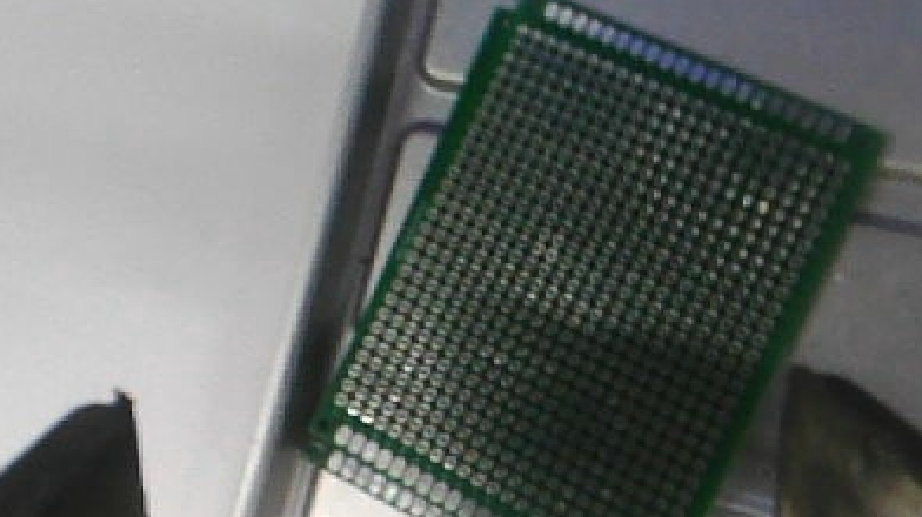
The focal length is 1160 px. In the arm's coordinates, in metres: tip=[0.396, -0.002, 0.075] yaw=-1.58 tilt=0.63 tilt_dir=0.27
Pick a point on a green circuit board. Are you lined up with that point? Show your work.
Green circuit board: at (598, 292)
Where the gripper would land, going straight down: (547, 466)
Offset right in the image: about 0.009 m
Offset up in the image: about 0.027 m
Image right, in the arm's axes = (cos(yaw), sin(yaw)) = (cos(-1.58), sin(-1.58)) = (-0.009, -1.000)
Image up, in the arm's axes = (-sin(yaw), cos(yaw)) = (1.000, -0.009)
Move = offset right * image right + offset up * image up = 0.009 * (-0.009, -1.000) + 0.027 * (1.000, -0.009) = (0.027, -0.009) m
Target = tip + move = (0.396, -0.002) + (0.027, -0.009) = (0.423, -0.011) m
Length of the move = sqrt(0.027^2 + (-0.009)^2) = 0.028 m
Lined up (within 0.02 m)? 0.028 >= 0.02, so no
